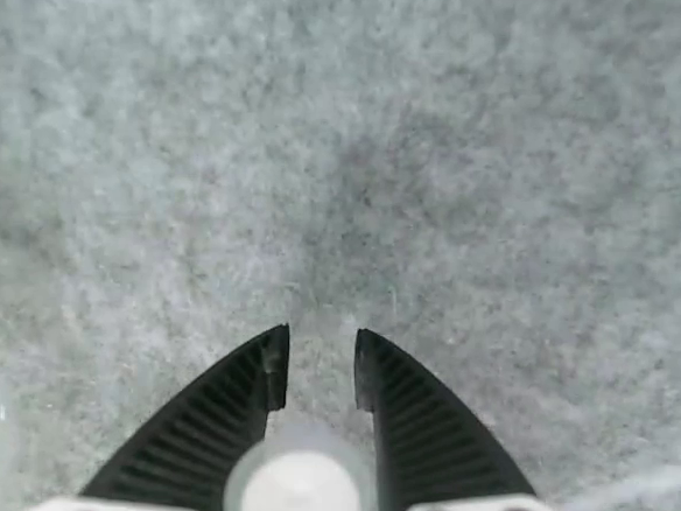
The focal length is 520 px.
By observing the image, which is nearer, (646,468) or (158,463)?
(158,463)

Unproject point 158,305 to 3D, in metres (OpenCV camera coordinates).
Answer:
(-0.046, 0.012, 0.133)

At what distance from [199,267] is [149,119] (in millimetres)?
36

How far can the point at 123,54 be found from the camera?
115 mm

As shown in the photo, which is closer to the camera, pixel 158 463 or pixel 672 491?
pixel 158 463

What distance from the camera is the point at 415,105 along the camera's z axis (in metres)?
0.116

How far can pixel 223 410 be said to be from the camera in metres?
0.102

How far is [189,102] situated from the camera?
11.7 cm

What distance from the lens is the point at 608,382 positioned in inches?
5.35

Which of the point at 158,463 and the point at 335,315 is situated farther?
the point at 335,315

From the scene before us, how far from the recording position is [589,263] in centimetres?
12.5

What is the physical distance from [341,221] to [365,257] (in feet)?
0.035

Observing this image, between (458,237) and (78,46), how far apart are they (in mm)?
94

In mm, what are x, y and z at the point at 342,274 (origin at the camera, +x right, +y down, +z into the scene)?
(0, 5, 128)

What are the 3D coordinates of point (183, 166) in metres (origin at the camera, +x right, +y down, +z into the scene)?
(-0.036, -0.020, 0.122)

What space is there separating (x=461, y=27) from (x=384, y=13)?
16mm

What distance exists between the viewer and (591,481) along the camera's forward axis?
147 millimetres

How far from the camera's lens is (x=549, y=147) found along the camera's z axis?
11.7 centimetres

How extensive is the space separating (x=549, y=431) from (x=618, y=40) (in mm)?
98

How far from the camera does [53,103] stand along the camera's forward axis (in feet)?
0.387

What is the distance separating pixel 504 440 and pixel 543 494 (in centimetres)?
2.3
